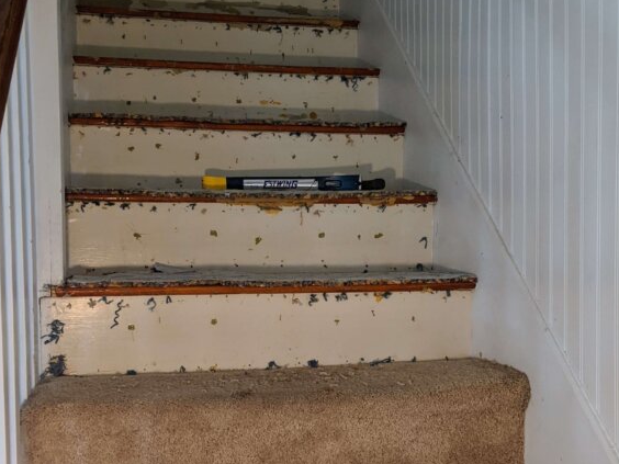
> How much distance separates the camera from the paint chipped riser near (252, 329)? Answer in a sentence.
The depth is 1.90 m.
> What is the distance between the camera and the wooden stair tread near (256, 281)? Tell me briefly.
Somewhere near 1.88 m.
